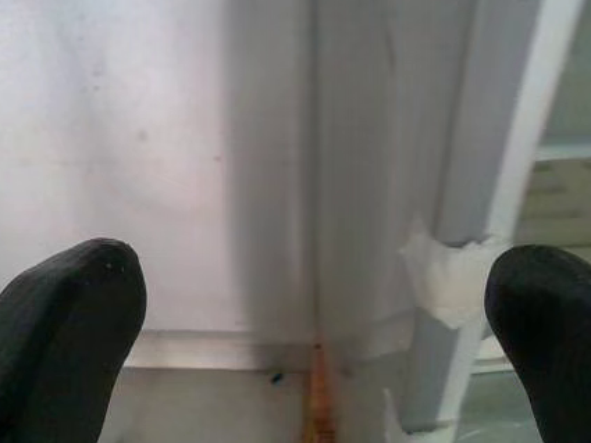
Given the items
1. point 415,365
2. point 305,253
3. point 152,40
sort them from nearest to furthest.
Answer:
point 415,365 → point 152,40 → point 305,253

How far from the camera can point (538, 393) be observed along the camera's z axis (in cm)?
8.8

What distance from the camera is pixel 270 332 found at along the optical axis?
0.901m

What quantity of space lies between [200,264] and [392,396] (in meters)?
0.545

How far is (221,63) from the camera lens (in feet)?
2.045

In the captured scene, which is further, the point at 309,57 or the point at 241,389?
the point at 241,389

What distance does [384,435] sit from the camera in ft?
1.084

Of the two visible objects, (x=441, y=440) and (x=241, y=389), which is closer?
(x=441, y=440)

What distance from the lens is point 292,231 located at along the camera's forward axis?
771mm

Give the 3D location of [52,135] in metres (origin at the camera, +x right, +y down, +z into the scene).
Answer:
(-0.297, -0.105, 0.686)

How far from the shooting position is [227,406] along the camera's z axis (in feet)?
2.952

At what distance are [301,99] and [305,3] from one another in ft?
0.350

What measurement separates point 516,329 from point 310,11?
54.3 centimetres

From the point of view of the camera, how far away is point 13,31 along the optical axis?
606 mm

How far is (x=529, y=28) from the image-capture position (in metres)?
0.154

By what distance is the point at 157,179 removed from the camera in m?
0.724

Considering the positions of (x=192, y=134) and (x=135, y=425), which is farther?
(x=135, y=425)

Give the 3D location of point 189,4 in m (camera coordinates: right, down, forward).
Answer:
(-0.109, -0.223, 0.585)

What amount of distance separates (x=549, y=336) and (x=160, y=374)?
93.4 centimetres

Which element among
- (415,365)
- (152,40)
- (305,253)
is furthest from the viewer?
(305,253)

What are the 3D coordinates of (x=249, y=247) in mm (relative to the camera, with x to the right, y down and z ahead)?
(-64, 38, 791)

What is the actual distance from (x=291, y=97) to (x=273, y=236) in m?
0.210

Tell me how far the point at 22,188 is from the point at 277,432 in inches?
20.31
